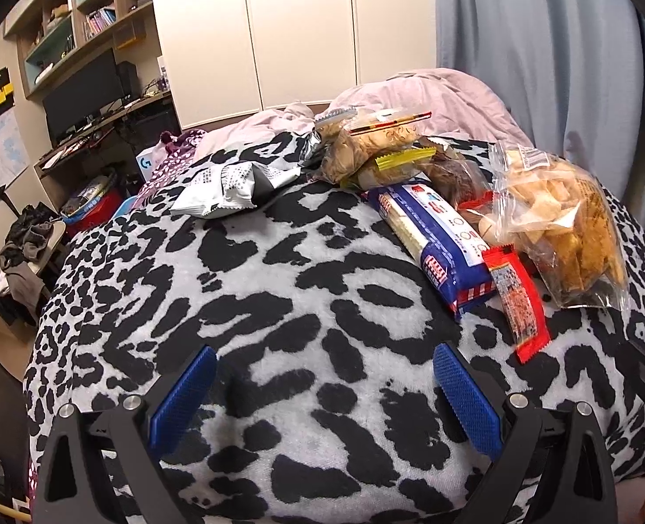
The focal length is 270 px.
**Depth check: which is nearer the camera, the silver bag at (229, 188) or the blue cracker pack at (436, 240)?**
Closer: the blue cracker pack

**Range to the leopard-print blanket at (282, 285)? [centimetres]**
Around 16.4 centimetres.

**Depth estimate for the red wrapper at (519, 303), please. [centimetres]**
Roughly 12.1 centimetres from the viewpoint.

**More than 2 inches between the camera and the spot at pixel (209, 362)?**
yep

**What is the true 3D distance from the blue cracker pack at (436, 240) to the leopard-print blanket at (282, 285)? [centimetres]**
Around 9.7 centimetres, point to point.

